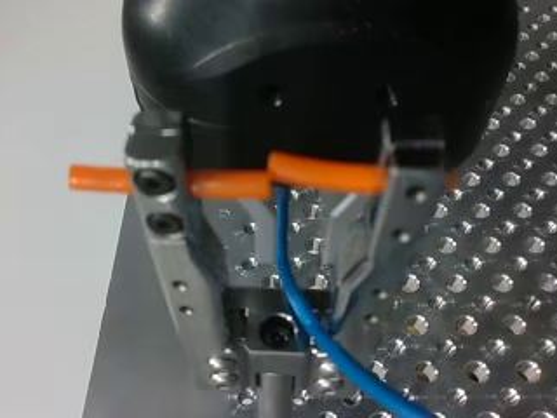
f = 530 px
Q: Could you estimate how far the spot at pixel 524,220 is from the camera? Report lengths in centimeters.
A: about 25.5 cm
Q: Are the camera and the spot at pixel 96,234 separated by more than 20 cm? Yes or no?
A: yes
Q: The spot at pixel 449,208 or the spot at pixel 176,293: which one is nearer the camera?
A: the spot at pixel 176,293
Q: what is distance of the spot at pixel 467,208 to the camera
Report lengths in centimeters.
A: about 26.0 cm
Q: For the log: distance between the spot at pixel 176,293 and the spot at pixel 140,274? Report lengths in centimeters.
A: about 17.4 cm
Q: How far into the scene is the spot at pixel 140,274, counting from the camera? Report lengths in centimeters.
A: about 23.4 cm
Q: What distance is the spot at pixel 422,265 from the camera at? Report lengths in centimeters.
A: about 24.1 cm
